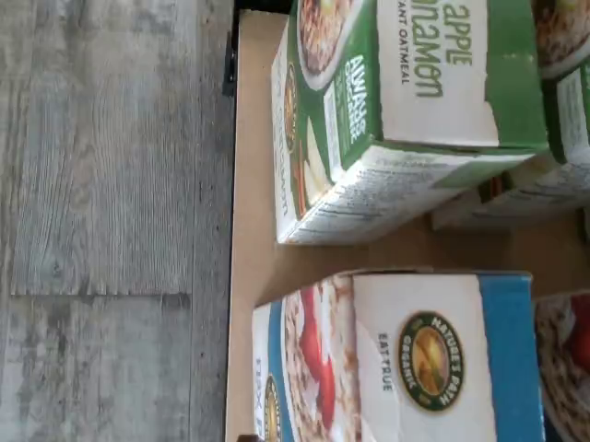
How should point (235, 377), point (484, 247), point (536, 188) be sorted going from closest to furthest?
point (536, 188) < point (235, 377) < point (484, 247)

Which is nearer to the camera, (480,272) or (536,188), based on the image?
(480,272)

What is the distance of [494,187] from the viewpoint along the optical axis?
1.008 ft

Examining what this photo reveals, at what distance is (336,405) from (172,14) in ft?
1.339

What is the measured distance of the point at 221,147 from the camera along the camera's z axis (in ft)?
1.529

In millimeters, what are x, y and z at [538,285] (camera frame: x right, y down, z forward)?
(168, 39, 399)

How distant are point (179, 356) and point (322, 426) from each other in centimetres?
25.0

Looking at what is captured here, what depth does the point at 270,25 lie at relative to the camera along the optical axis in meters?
0.404

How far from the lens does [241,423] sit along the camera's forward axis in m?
0.348

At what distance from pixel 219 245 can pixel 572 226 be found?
26.8 cm

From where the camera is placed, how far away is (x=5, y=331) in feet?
1.344

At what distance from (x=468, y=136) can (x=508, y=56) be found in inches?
1.38

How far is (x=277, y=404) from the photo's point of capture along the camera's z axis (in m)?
0.264

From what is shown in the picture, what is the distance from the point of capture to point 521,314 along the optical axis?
17.8 cm

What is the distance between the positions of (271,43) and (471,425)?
313 millimetres

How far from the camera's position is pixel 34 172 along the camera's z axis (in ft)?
1.435

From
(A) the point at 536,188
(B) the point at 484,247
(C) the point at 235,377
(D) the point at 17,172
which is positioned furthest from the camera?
(D) the point at 17,172

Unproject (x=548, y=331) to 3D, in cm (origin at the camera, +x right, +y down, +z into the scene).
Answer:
(11.4, 4.7, 26.0)

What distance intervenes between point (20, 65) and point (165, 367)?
0.887 ft

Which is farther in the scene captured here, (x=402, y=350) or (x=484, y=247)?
(x=484, y=247)

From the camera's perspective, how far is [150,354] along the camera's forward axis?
422 millimetres

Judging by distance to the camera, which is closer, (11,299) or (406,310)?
(406,310)

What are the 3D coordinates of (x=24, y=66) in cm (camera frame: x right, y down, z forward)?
(-22.6, -13.3, 45.4)
